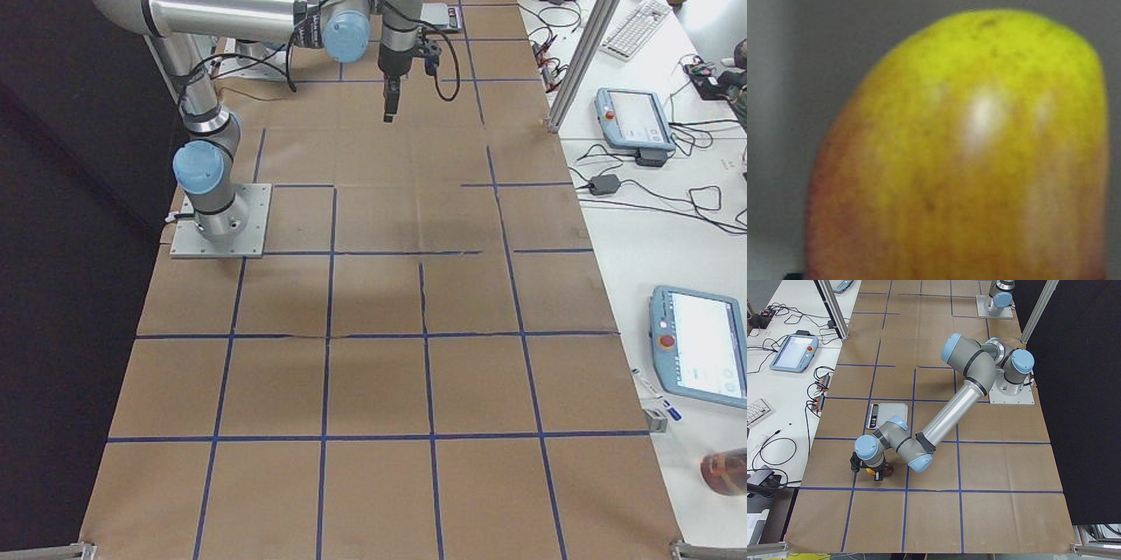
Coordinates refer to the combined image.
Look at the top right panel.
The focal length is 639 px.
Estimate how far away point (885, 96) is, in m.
0.128
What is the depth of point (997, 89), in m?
0.123
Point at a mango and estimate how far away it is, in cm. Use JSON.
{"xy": [966, 231], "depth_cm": 11.8}
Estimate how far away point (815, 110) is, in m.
0.169
